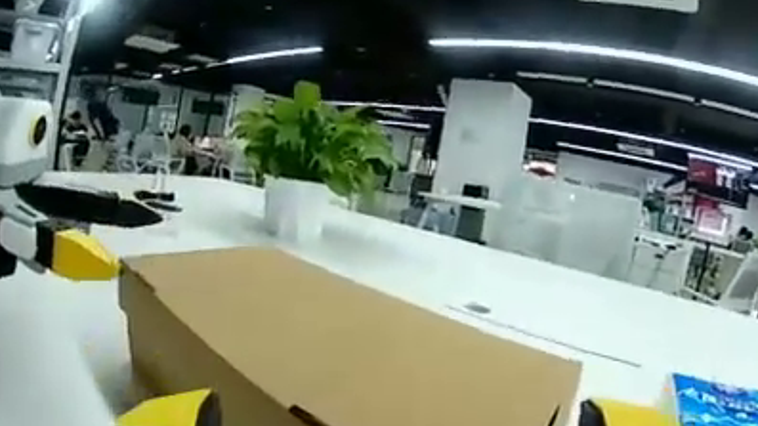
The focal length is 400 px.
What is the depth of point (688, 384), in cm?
12.4
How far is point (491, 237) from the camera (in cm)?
126.1
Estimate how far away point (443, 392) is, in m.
0.17
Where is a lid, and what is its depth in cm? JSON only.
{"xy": [434, 398], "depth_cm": 16.0}
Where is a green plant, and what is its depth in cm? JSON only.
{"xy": [298, 138], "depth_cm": 77.2}
